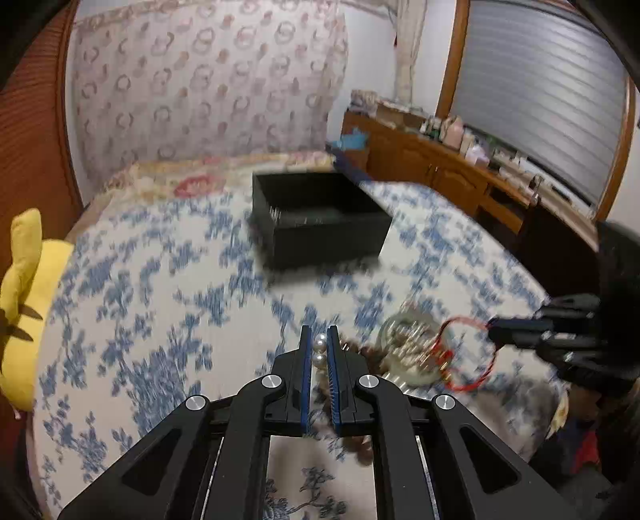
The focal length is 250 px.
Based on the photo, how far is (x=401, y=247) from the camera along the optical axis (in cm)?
30.9

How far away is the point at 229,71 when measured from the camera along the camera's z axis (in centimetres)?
131.6

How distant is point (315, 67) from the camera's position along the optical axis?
153.5 centimetres

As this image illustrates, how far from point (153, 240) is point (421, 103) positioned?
227.5 centimetres

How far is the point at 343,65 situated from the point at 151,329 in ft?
7.83

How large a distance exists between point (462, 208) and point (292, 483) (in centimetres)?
152.3

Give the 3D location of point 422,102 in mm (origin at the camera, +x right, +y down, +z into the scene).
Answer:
(890, -1478, 1631)

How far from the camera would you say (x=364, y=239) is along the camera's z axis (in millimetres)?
257

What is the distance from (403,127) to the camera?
1.51 metres

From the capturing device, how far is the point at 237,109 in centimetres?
157.8

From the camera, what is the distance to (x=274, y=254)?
226 mm

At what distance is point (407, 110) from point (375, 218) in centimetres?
171.6

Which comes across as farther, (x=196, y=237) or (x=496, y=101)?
(x=496, y=101)

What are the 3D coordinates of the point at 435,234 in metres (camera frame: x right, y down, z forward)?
(0.180, -0.059, 0.352)

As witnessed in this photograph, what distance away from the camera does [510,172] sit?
46.82 inches

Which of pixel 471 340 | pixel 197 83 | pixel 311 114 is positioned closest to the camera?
pixel 471 340

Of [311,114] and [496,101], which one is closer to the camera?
[496,101]

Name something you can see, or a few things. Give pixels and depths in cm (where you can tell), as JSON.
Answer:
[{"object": "yellow plush toy", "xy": [28, 305]}, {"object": "red cord bracelet", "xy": [463, 351]}, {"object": "pearl necklace", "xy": [319, 351]}, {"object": "wooden cabinet", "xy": [440, 173], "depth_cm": 132.6}]
